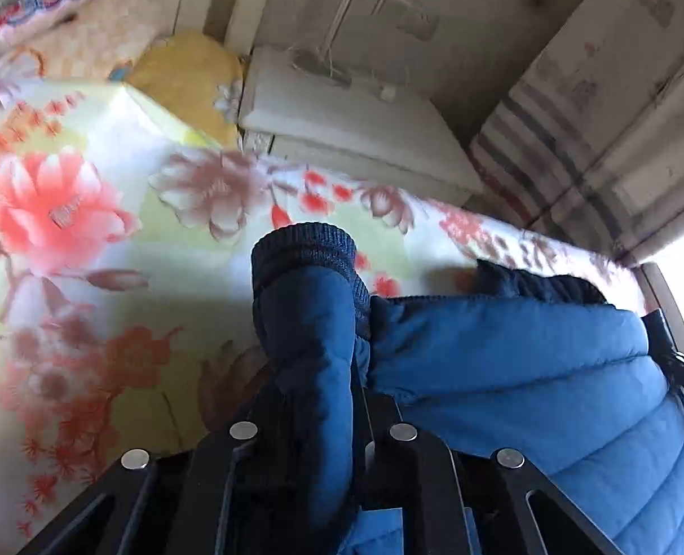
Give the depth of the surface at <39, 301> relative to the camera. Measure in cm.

11.5 cm

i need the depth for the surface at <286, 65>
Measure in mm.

666 mm

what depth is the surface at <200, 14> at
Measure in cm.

58.3 cm

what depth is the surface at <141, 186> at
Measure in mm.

180 mm

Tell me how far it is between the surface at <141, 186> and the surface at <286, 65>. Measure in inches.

25.2 in

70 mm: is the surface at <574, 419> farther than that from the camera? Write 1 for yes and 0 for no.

1

